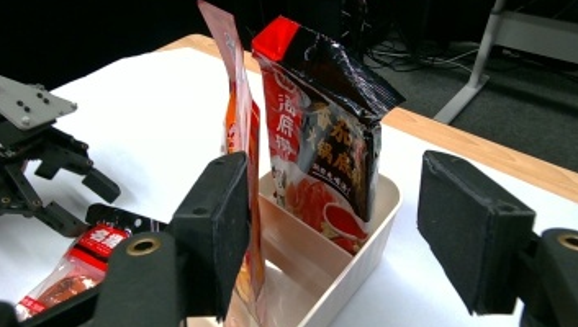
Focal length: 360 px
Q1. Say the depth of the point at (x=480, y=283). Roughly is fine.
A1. 0.07 m

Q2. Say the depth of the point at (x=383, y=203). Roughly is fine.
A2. 0.31 m

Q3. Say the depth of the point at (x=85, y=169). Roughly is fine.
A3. 0.39 m

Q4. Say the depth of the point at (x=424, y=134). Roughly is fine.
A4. 0.50 m

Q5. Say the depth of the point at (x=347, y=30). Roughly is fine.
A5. 1.86 m

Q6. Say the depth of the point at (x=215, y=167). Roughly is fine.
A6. 0.09 m

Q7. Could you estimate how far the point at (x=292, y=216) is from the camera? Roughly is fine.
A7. 0.32 m

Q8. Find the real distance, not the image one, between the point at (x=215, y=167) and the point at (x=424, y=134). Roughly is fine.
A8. 0.47 m

